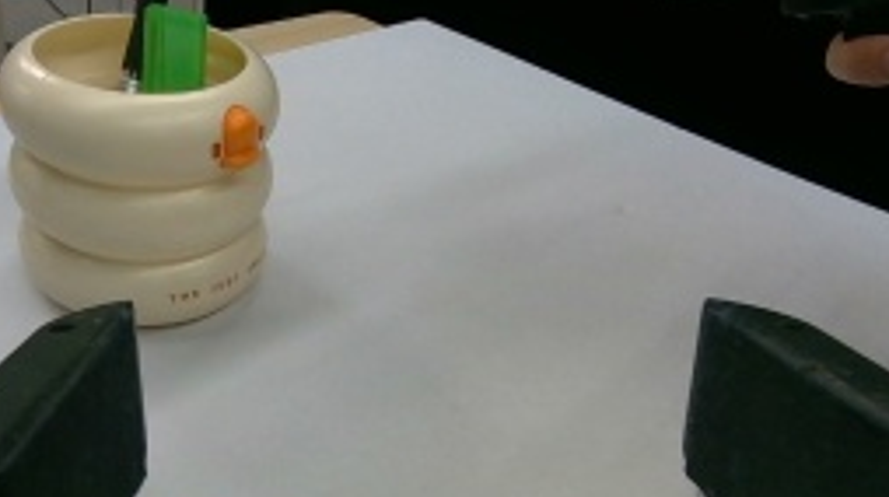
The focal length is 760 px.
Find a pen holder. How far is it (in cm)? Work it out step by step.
Position in the image: (141, 176)
Endpoints: (12, 169), (271, 169)
Size in the image = 271 − 12 = 259 px
Actual size ≈ 9.6 cm
Depth = focal length × actual size / size in the image = 760 × 9.6 / 259 = 28.2 cm
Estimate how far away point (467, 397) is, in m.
0.304
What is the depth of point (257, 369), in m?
0.299
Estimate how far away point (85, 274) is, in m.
0.288
